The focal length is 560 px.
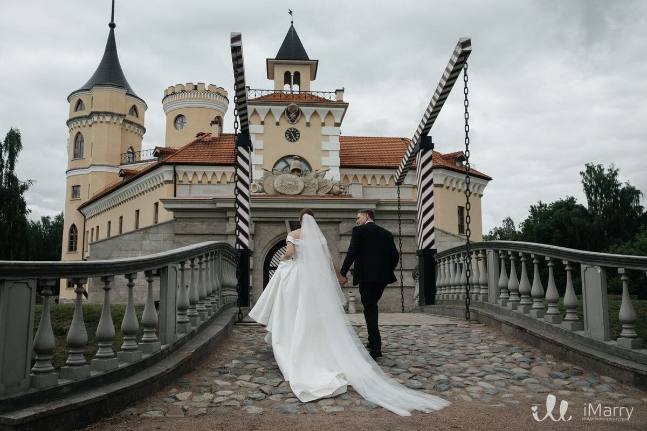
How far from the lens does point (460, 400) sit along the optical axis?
19.1 feet

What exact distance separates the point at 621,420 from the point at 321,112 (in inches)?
1197

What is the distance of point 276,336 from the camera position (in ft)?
23.6

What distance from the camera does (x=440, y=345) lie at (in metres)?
8.51

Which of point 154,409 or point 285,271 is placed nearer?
point 154,409

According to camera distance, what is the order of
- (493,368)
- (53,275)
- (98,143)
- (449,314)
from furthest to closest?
1. (98,143)
2. (449,314)
3. (493,368)
4. (53,275)

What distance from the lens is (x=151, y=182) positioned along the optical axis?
38094 millimetres

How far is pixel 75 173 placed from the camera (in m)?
53.5

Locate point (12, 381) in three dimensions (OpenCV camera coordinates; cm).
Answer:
(-228, 122, 409)

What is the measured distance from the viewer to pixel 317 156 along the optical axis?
34.2 metres

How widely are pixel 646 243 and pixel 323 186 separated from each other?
37.1m

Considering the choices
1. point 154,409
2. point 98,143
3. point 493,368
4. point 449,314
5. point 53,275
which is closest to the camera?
point 53,275

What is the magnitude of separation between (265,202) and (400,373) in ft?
42.0

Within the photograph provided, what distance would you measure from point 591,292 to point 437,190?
99.5 feet

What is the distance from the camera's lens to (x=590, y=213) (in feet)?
182

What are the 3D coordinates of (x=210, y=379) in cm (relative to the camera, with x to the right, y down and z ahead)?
(-131, 189, 644)

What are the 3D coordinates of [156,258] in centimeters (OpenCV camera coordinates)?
(-189, 49, 632)

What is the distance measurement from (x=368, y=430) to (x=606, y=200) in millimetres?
59121

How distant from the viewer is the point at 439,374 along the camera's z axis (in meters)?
6.85

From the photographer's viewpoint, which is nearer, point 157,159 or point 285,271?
point 285,271

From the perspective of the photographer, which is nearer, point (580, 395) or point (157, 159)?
point (580, 395)

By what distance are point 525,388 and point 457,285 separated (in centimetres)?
615

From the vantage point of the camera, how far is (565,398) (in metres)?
5.90
